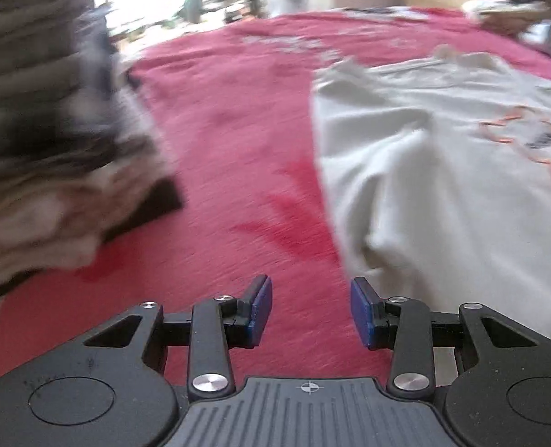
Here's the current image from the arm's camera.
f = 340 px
From the lens, the spot at [382, 103] is about 327 millimetres away.
In camera coordinates, the spot at [208, 132] has a depth of 312 millimetres.
Of the spot at [186, 104] and the spot at [404, 293], the one with the larger depth is the spot at [186, 104].
The distance between the camera and the spot at [67, 110] comes out to 156 millimetres.
The spot at [73, 212] appears at a camera distance of 184 millimetres.
The Euclidean distance from the spot at [208, 132] to the spot at [73, 212] measures 163 millimetres.
In camera coordinates, the spot at [355, 253] has a depth of 191 millimetres.
The vector from the spot at [355, 253] to the spot at [186, 104] has a length of 266 millimetres.
